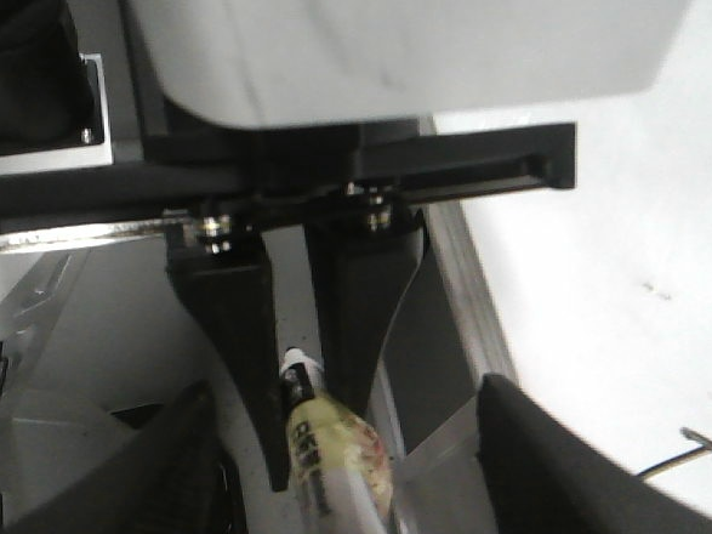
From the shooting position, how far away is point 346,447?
146 mm

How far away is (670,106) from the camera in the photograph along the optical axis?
270mm

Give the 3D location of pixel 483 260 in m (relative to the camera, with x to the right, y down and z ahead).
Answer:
(0.064, -0.003, 0.300)

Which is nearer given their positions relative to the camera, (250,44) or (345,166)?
(250,44)

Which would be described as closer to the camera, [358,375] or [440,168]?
[440,168]

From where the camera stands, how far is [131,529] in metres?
0.07

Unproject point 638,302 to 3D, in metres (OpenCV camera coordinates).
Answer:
(0.122, 0.015, 0.259)

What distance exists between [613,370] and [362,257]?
0.16m

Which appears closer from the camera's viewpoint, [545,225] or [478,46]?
[478,46]

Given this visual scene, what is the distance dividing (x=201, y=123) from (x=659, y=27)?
0.08m

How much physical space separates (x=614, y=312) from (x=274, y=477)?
0.557 ft

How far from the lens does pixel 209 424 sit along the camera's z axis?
0.330 feet

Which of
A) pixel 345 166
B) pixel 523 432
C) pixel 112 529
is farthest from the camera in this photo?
pixel 345 166

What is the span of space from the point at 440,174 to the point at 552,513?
0.282 ft

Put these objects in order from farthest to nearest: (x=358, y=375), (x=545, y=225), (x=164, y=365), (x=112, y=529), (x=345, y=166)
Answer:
1. (x=164, y=365)
2. (x=545, y=225)
3. (x=358, y=375)
4. (x=345, y=166)
5. (x=112, y=529)

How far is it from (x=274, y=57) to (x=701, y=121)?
0.827 feet

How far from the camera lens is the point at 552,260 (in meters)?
0.28

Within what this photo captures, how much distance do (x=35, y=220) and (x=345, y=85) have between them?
77 mm

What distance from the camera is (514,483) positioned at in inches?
3.86

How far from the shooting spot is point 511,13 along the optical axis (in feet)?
0.23

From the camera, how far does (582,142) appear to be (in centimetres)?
28.8

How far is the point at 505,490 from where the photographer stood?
0.339ft

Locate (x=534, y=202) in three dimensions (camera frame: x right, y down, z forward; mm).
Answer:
(88, -32, 295)
